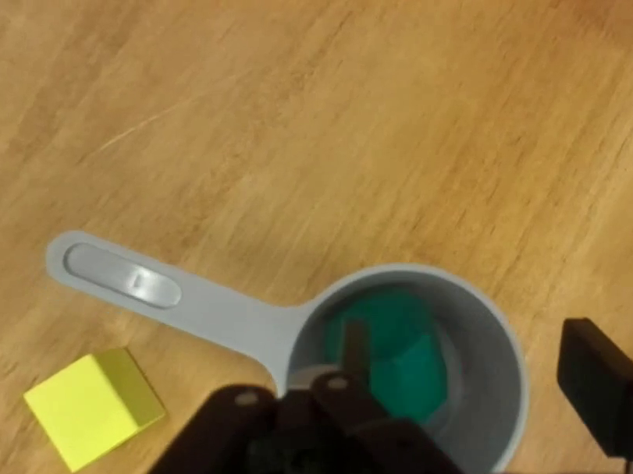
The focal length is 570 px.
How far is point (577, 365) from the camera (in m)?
0.156
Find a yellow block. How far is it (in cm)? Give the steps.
Position in the image: (94, 404)
Opposite edges: (70, 365), (119, 444)
Apparent span = √((119 - 70)² + (444 - 365)²) = 93 px
Physical span ≈ 3.4 cm
Distance = focal length × physical span / apparent span = 570 × 3.4 / 93 = 20.8 cm
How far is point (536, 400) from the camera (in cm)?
26.0
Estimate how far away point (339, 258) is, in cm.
25.6
